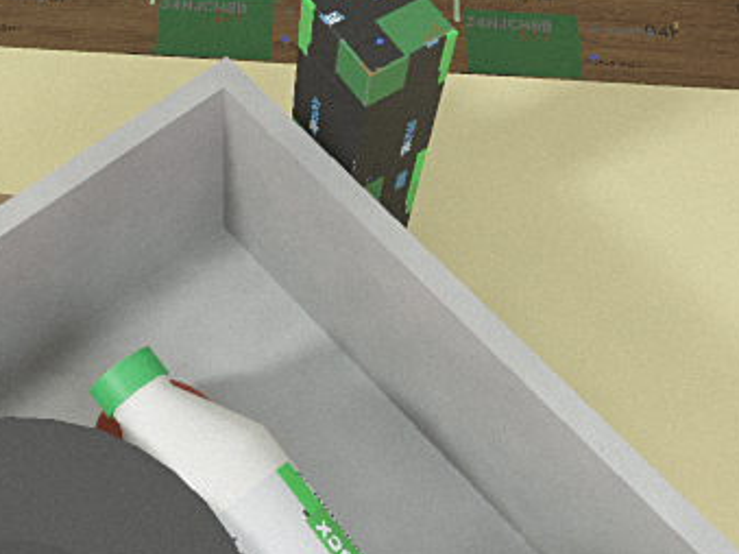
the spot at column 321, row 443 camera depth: 58.3 centimetres
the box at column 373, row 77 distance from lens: 46.2 centimetres
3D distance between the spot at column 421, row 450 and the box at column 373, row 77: 20.0 centimetres
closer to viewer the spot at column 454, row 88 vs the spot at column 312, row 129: the spot at column 312, row 129
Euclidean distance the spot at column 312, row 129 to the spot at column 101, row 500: 17.9 centimetres
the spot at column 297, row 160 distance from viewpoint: 51.7 centimetres
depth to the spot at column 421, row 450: 58.7 centimetres
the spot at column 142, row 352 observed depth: 48.8 centimetres
